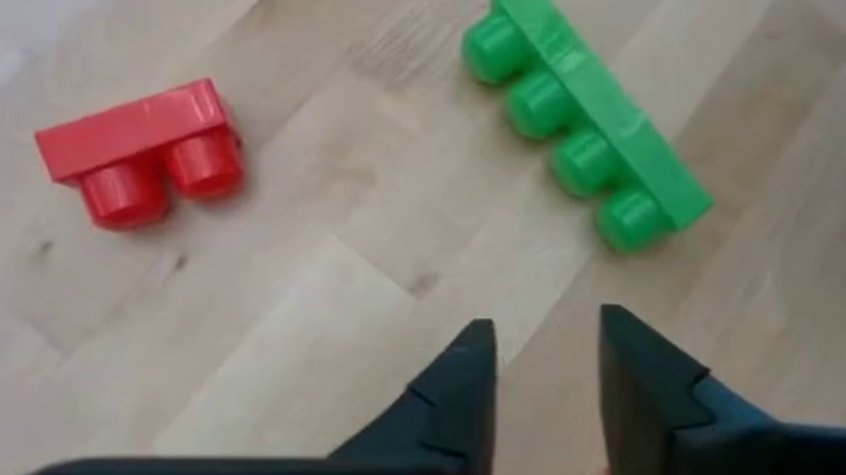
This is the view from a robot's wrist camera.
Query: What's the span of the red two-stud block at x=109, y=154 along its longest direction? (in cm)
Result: 5.6 centimeters.
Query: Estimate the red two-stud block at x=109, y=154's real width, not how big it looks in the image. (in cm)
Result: 4.0 centimeters.
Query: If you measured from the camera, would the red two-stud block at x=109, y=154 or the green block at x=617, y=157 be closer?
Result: The red two-stud block.
